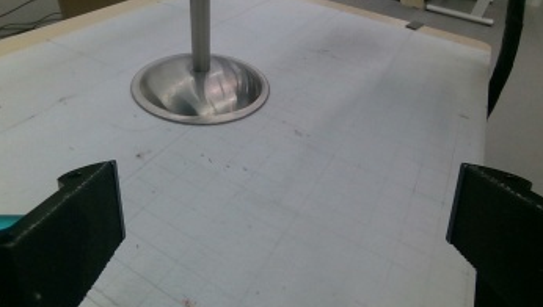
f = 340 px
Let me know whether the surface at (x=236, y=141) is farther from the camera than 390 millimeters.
No
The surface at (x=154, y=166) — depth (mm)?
270 millimeters
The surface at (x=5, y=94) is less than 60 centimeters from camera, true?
Yes
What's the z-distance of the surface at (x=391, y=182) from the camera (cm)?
29.3 centimeters
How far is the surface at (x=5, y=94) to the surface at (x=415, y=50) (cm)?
52.7 centimeters
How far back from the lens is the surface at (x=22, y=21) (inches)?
73.1 inches
